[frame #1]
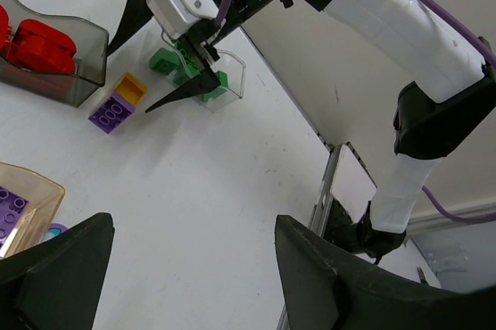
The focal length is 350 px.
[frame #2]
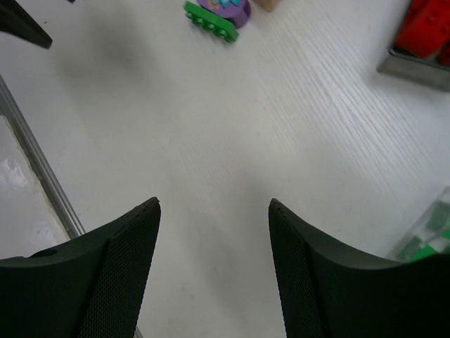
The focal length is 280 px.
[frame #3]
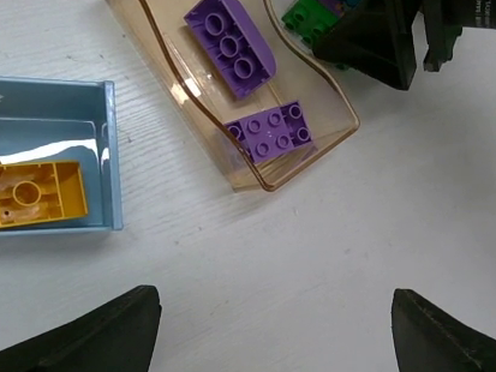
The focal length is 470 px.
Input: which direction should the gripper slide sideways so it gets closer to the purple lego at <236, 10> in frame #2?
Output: Right
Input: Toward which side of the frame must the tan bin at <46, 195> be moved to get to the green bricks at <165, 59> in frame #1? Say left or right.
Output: Right
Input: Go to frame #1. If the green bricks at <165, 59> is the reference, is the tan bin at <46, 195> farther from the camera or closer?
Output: Closer
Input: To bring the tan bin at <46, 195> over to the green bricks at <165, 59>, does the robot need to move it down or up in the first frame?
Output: Up
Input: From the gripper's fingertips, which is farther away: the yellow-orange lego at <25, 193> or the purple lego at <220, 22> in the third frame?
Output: The purple lego
